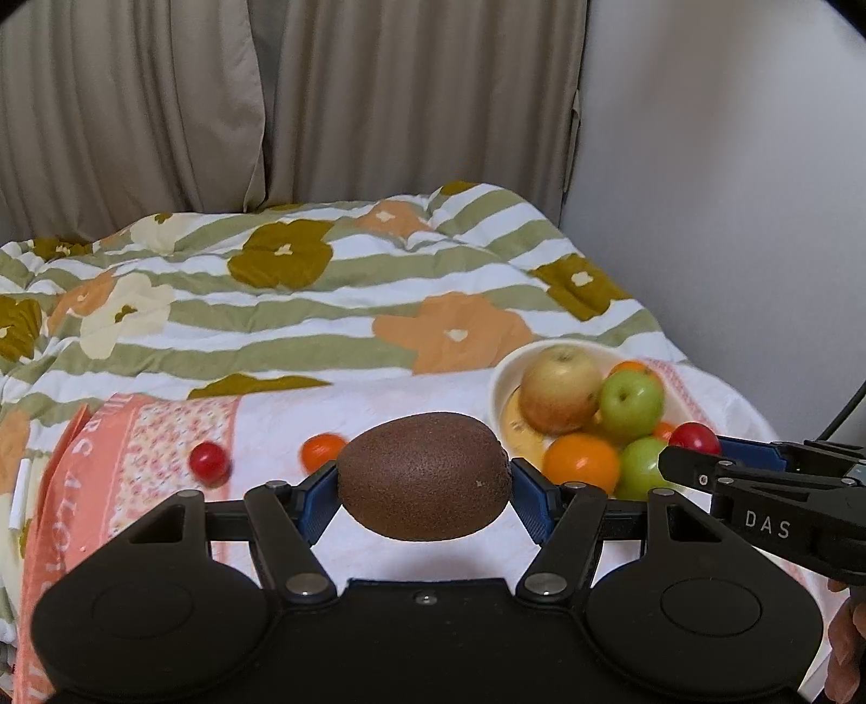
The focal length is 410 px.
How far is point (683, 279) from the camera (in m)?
0.870
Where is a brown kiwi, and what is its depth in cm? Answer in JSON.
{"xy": [424, 475], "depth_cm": 12.4}
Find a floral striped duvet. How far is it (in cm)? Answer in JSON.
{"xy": [270, 302], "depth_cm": 75.4}
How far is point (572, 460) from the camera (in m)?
0.256
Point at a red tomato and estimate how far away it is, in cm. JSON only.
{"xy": [208, 461], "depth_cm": 26.4}
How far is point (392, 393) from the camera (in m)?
0.360
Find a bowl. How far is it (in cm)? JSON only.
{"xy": [500, 384], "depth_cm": 33.6}
